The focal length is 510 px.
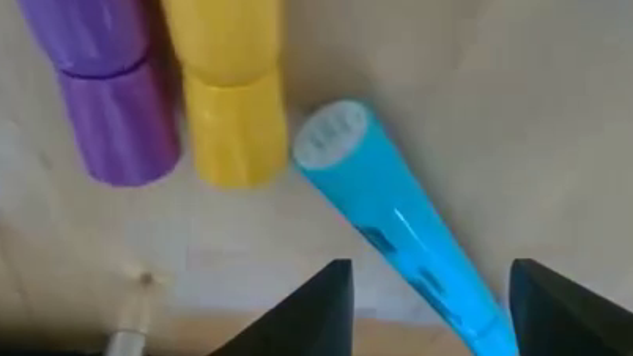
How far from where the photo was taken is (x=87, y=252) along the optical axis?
5.16 inches

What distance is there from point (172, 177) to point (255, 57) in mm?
43

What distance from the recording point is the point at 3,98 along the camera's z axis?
0.097 meters

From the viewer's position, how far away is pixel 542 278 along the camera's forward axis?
9.0 cm

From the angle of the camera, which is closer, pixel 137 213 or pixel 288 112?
pixel 288 112

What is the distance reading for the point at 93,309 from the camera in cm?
15.2

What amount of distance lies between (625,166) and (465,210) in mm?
36

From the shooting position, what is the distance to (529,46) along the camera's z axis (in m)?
0.085

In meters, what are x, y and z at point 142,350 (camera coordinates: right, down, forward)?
(-0.056, 0.056, 0.170)

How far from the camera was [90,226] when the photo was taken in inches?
4.86

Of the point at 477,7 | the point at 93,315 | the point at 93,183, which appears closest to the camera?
the point at 477,7

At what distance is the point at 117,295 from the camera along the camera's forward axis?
0.147 meters

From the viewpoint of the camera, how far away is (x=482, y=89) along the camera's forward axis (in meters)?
0.092

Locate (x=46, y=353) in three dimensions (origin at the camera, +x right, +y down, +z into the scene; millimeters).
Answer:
(-86, 57, 172)

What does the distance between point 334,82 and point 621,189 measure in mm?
72

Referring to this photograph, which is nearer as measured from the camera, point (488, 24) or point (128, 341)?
point (488, 24)

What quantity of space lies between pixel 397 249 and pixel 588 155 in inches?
1.79

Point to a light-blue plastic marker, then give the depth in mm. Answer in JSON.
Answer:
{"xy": [400, 227], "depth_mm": 107}
